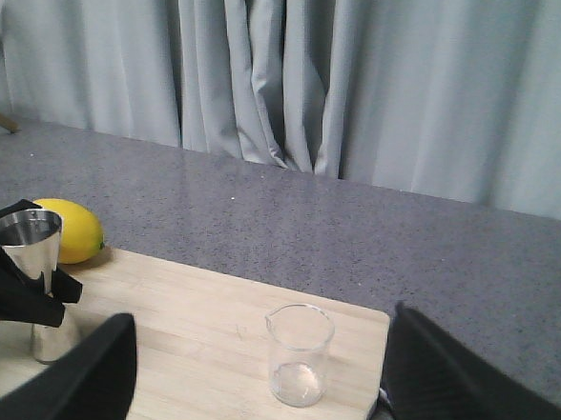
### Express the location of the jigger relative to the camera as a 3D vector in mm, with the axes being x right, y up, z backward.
(-174, -12, -340)

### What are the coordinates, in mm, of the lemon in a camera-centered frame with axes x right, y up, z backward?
(-183, -14, -458)

